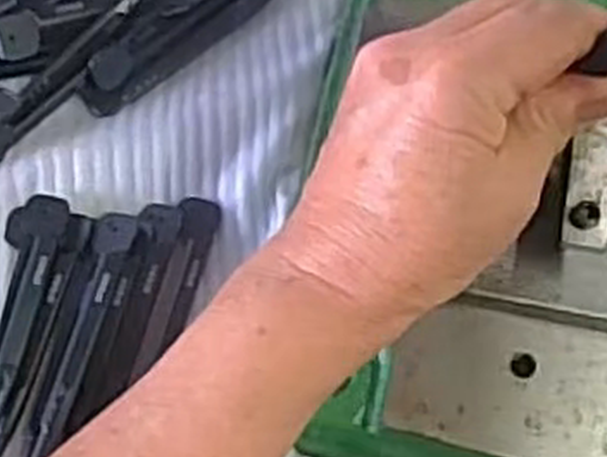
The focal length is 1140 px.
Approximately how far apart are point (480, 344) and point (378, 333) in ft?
0.255

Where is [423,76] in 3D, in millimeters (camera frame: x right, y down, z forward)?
(31, -40, 306)

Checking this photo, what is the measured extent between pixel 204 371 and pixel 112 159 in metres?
0.149

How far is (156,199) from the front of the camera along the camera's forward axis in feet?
1.417

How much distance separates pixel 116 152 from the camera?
1.416 ft

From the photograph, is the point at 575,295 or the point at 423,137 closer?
the point at 423,137

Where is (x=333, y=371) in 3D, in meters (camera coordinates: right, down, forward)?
(0.008, 0.039, 0.312)

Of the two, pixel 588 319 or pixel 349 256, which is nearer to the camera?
pixel 349 256

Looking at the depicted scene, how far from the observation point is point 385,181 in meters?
0.312

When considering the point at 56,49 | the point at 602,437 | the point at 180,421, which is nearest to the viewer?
the point at 180,421

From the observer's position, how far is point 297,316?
0.308 metres

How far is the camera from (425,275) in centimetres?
31.4

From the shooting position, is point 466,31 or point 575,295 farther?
point 575,295

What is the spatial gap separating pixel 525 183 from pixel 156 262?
0.148 m

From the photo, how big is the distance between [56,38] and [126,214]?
0.248ft

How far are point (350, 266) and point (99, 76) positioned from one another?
0.170 m

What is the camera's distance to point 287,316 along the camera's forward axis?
30.8cm

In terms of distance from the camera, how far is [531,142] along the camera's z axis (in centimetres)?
33.3

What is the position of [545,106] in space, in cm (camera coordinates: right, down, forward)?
(6.9, -3.5, 33.6)

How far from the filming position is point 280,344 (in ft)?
0.998

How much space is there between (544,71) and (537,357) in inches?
4.35

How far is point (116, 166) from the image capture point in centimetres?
43.1

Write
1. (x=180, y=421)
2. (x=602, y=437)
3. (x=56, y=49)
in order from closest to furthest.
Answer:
(x=180, y=421), (x=602, y=437), (x=56, y=49)
